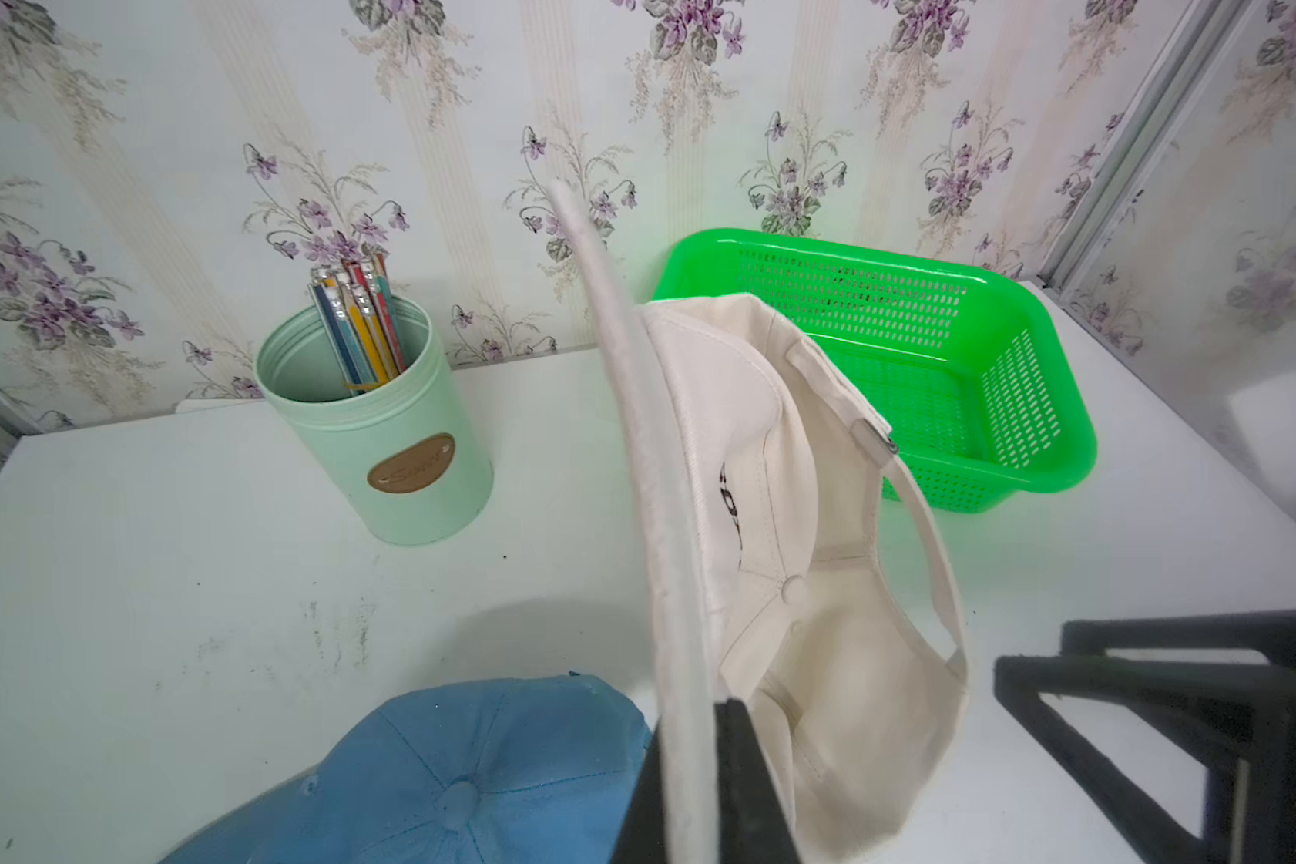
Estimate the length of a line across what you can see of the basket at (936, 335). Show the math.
True size ≈ 36.3 cm
Edge pixels: (761, 233), (1085, 477)
Apparent size = √((1085 − 761)² + (477 − 233)²) = 406 px
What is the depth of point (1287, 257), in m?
0.539
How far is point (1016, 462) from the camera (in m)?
0.467
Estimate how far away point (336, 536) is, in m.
0.421
